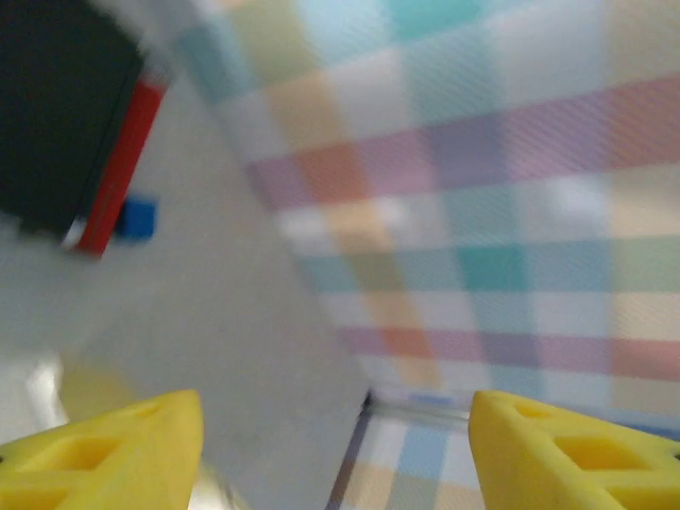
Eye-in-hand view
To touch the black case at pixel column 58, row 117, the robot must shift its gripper 21.3 centimeters left, 2.9 centimeters up and 26.7 centimeters forward.
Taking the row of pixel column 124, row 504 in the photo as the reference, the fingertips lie above it.
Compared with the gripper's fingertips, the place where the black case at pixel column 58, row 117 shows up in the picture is higher.
